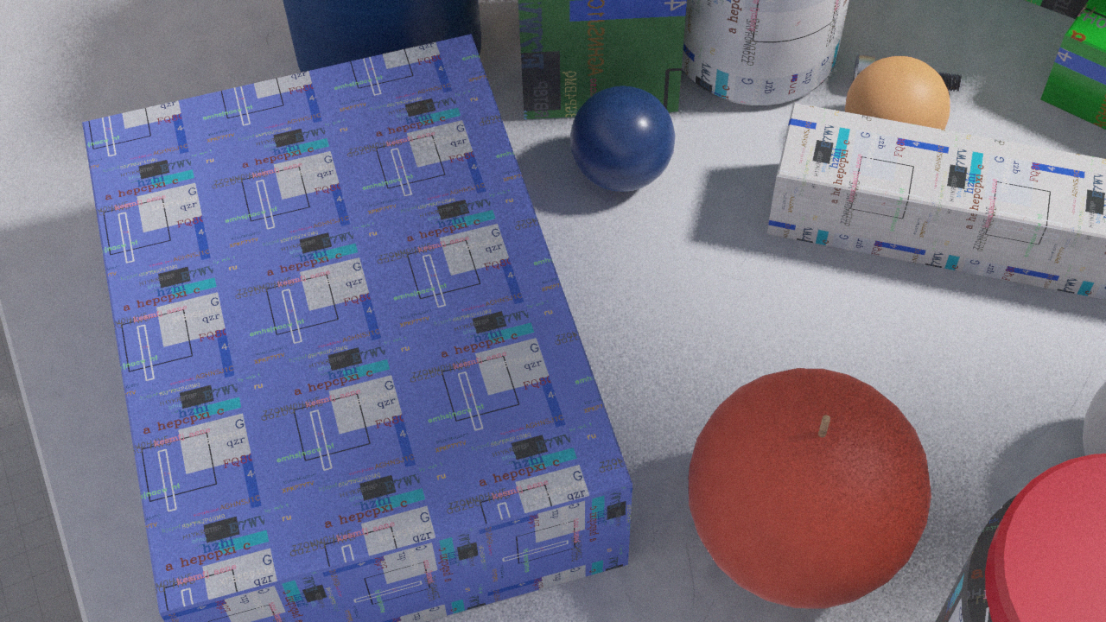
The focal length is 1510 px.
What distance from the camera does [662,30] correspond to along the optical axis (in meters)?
0.617

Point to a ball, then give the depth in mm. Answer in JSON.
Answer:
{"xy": [900, 92], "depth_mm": 610}

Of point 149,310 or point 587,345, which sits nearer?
point 149,310

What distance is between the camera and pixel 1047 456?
0.565 metres

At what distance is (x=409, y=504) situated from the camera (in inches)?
19.14

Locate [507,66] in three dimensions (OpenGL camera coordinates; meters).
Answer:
(-0.020, 0.110, -0.677)

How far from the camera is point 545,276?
21.02 inches

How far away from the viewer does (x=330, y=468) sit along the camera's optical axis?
1.620 ft

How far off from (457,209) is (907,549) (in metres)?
0.198

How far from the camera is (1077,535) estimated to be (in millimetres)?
394

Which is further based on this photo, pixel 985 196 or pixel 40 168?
pixel 40 168

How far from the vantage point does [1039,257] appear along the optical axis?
591mm

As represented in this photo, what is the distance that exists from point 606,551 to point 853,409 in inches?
3.97

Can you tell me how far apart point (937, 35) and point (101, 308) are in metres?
0.383

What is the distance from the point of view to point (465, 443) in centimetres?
49.8

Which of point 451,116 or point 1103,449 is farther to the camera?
point 451,116

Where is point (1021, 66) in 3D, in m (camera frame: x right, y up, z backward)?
(0.208, 0.108, -0.671)

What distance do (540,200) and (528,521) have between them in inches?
7.27
